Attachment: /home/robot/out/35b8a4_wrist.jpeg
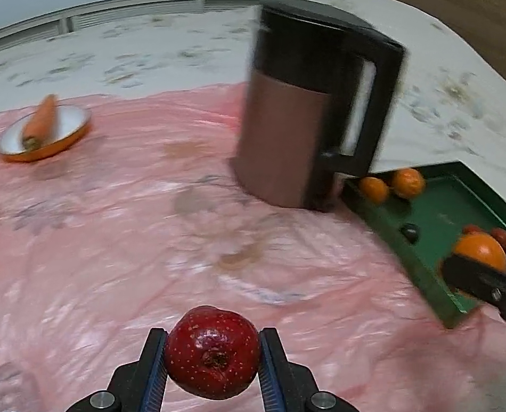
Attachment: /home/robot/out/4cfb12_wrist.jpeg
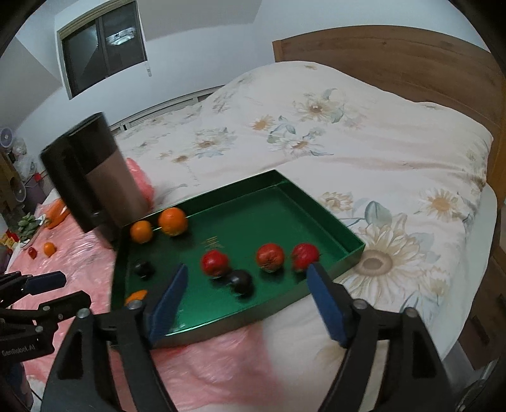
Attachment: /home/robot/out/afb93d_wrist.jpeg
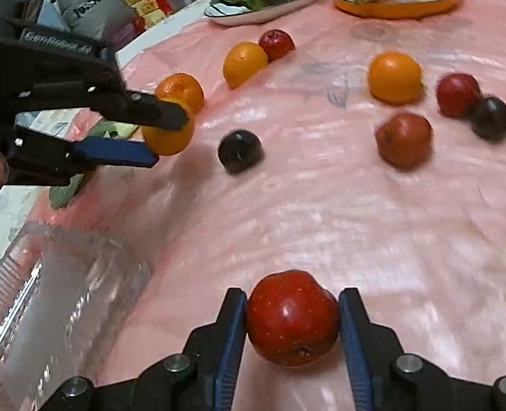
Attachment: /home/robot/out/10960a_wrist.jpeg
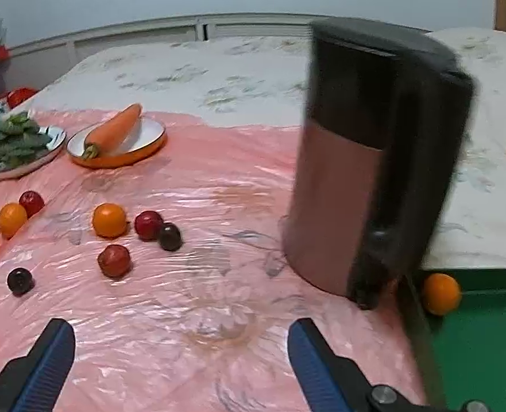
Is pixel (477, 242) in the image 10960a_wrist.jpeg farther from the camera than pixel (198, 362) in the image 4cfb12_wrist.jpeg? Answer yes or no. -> Yes.
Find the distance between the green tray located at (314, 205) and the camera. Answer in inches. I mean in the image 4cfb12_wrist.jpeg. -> 10
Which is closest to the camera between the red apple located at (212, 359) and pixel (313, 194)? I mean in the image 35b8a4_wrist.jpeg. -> red apple located at (212, 359)
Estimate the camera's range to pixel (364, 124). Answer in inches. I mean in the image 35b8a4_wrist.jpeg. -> 11
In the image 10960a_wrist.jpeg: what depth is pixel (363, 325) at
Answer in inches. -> 11
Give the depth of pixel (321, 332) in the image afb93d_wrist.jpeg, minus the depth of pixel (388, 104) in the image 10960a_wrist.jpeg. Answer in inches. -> -5
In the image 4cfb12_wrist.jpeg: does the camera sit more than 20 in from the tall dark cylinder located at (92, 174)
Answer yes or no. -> No.
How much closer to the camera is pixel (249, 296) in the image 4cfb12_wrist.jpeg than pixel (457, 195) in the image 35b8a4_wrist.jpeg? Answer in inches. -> 11
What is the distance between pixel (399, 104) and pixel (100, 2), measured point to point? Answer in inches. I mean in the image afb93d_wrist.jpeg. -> 60
